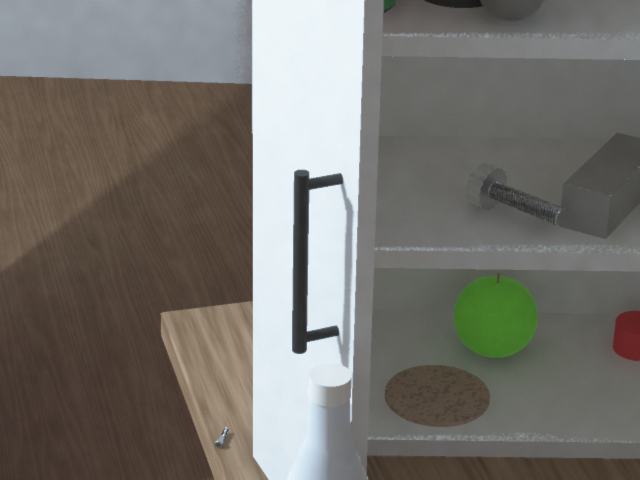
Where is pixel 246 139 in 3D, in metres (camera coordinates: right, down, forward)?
(-0.165, -0.225, 4.062)

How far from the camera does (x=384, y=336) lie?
1.72 m

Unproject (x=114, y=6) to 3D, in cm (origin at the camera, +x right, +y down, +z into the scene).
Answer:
(-48.2, -54.7, 424.9)

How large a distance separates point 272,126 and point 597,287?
1.640 feet

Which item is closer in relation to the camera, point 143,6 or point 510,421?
point 510,421

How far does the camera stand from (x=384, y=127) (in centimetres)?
167.0

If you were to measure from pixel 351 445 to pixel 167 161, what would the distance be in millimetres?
2705

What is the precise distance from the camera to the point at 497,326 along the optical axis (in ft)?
5.42

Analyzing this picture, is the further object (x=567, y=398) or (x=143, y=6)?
(x=143, y=6)

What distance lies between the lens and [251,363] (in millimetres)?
1709

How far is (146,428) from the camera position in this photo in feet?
10.07

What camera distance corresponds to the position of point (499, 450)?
1.58 m

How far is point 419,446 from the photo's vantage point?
157.8 cm

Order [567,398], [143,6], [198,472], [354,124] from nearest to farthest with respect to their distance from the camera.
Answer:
[354,124] < [567,398] < [198,472] < [143,6]

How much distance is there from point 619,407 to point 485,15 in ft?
1.32

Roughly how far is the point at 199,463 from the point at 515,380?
4.583 ft

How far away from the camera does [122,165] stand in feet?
12.92
